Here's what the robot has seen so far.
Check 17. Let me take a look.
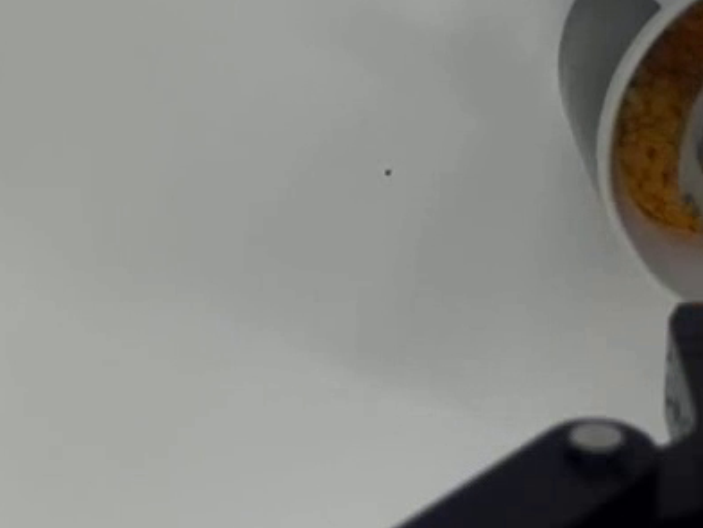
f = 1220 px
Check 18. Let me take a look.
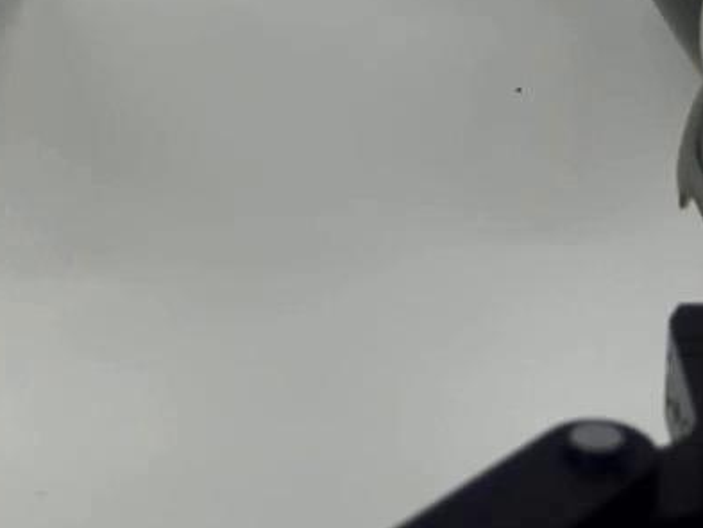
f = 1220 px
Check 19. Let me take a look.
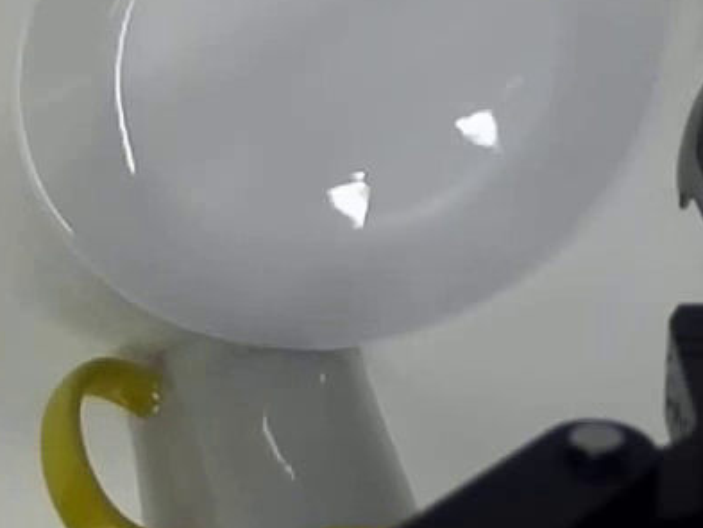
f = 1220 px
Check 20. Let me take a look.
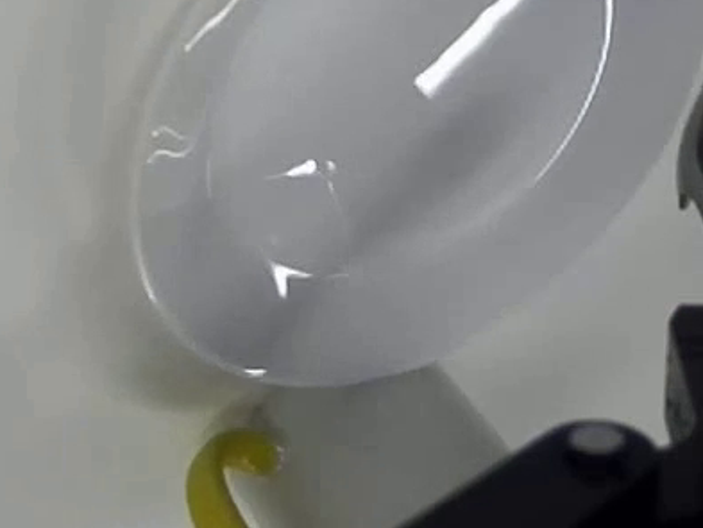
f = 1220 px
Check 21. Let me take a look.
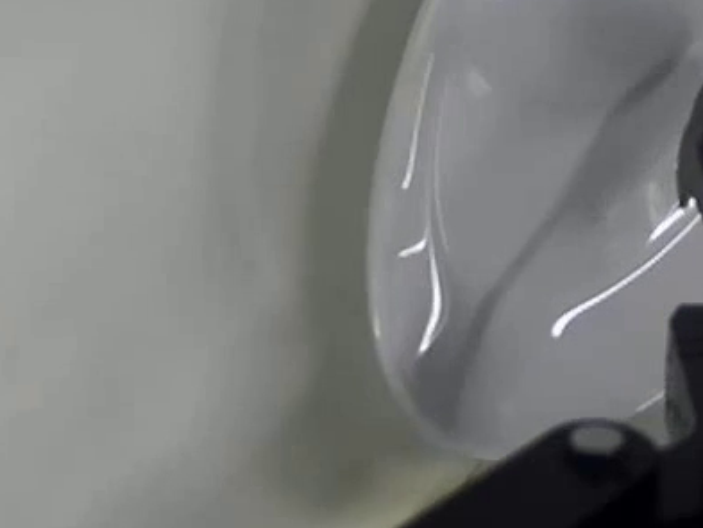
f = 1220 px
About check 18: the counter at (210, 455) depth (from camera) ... 51.3cm.
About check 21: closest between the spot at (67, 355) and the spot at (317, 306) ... The spot at (67, 355).
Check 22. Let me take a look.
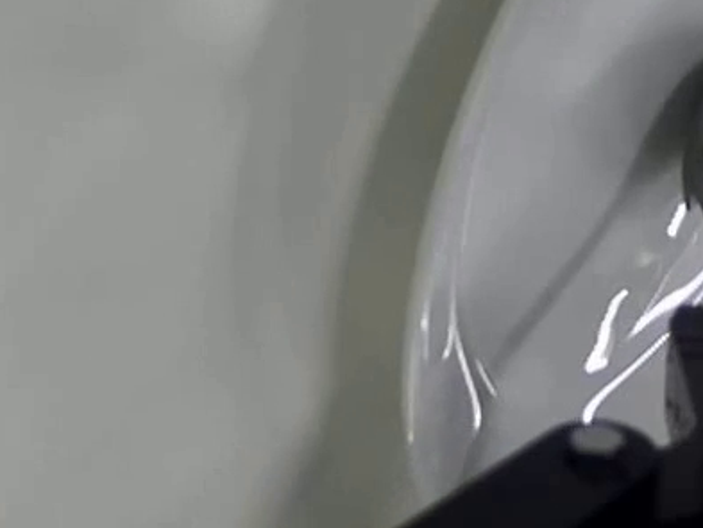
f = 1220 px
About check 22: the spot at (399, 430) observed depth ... 22.8cm.
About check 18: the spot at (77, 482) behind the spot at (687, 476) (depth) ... 39.8cm.
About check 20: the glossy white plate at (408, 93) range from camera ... 34.6cm.
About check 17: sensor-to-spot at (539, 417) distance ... 40.3cm.
